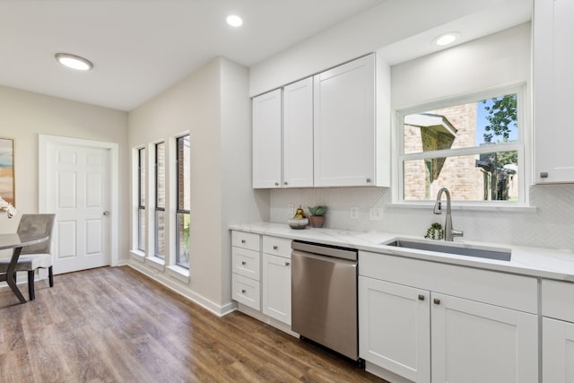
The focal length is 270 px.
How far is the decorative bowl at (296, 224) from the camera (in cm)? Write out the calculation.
Edge pixels: (287, 223), (308, 223)
True size ≈ 20.1 cm
Size in the image = 308 - 287 = 21 px
Distance = focal length * true size / size in the image = 270 * 20.1 / 21 = 258.4 cm
